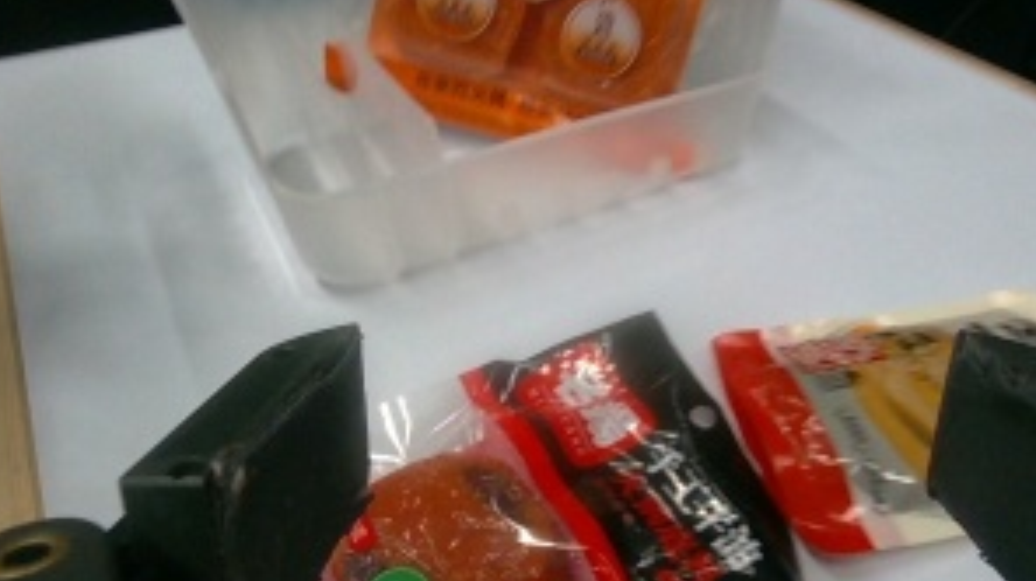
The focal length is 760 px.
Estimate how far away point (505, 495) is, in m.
0.213
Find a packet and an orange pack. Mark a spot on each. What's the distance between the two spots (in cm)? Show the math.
Packet: pixel (572, 523), depth ≈ 20.8 cm
Orange pack: pixel (533, 12), depth ≈ 34.7 cm
Difference in the image plane ≈ 20.0 cm
Depth difference = 34.7 − 20.8 = 13.9 cm
Straight-line distance = √(difference in the image plane² + depth difference²) = √(20.0² + 13.9²) = 24.4 cm
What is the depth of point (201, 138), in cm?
39.2
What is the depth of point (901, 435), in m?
0.231
